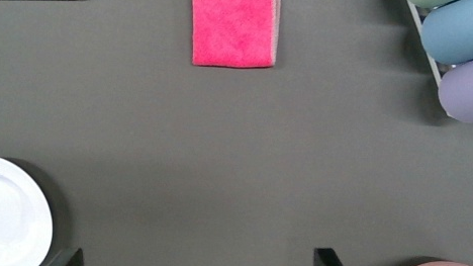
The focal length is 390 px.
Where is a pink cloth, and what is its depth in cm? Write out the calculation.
Position in the image: (235, 11)
Endpoints: (193, 21), (278, 24)
Span in pixels = √((278 − 193)² + (24 − 21)²) = 85 px
Real span ≈ 12.2 cm
Distance = focal length × real span ÷ span in pixels = 390 × 12.2 ÷ 85 = 56.0 cm
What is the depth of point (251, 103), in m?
0.594
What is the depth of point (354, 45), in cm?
56.4
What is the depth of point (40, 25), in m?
0.611
